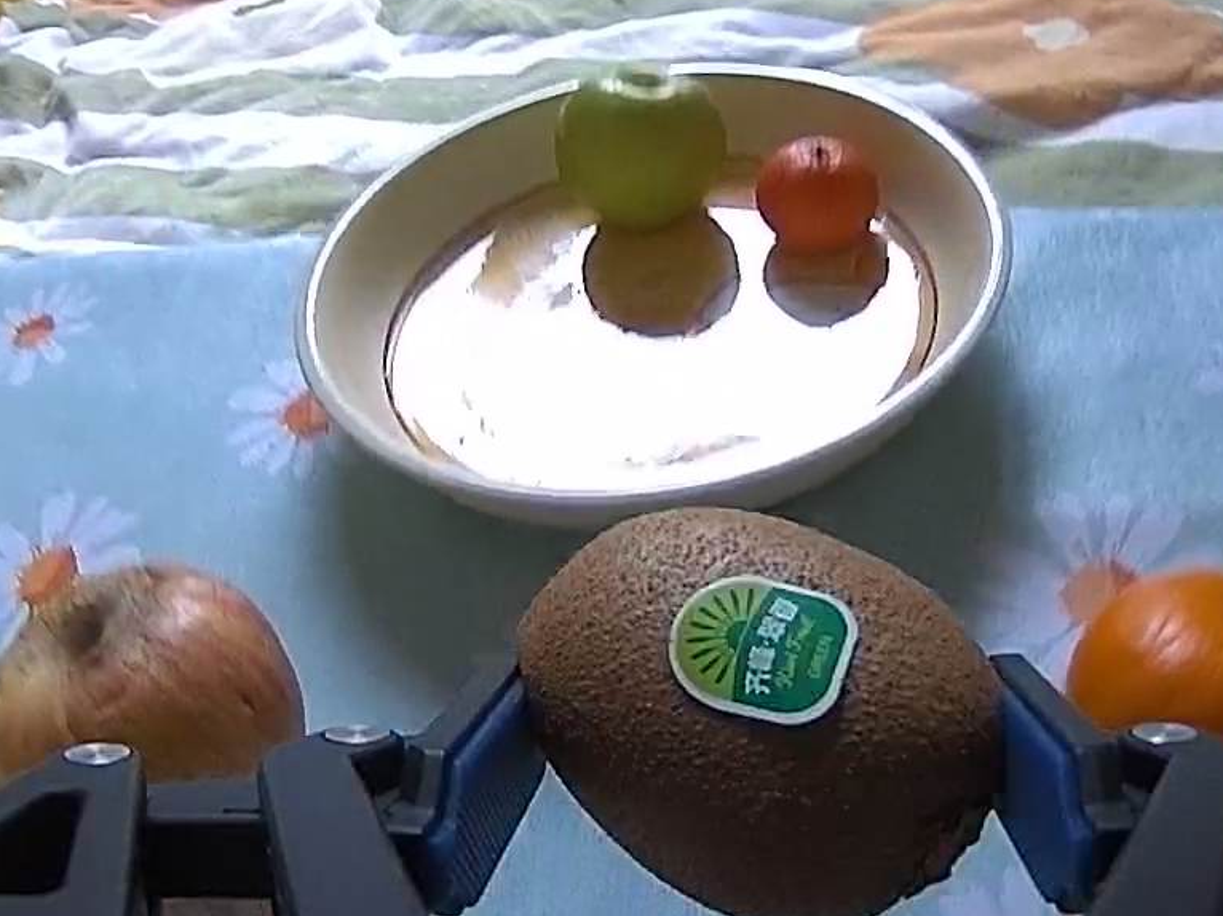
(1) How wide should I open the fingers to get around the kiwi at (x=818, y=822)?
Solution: Probably around 2.1 inches.
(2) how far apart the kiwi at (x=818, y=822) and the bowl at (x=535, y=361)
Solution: ~9.5 inches
